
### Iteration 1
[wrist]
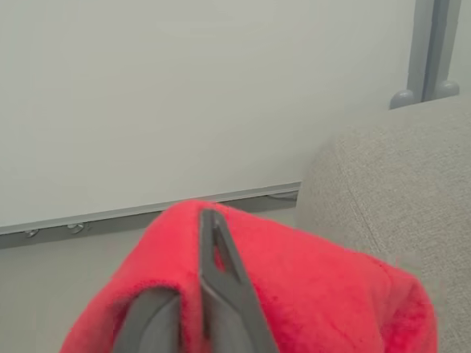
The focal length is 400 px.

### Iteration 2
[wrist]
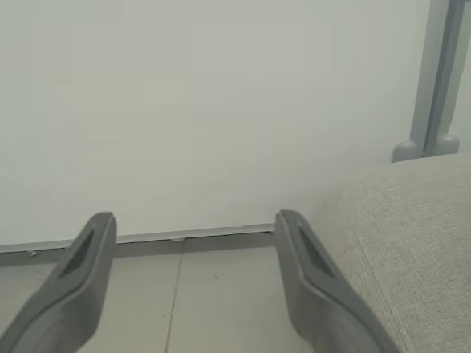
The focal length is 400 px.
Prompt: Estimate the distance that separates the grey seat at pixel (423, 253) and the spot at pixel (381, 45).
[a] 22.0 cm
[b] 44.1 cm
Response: [b]

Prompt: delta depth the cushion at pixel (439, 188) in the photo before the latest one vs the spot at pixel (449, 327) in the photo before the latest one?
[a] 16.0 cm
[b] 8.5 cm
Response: [b]

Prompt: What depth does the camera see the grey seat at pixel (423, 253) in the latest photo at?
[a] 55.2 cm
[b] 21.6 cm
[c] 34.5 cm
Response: [c]

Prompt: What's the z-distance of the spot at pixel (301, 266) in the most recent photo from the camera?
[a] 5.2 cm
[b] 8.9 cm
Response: [b]

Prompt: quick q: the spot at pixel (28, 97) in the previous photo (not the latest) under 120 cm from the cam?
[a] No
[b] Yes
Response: [b]

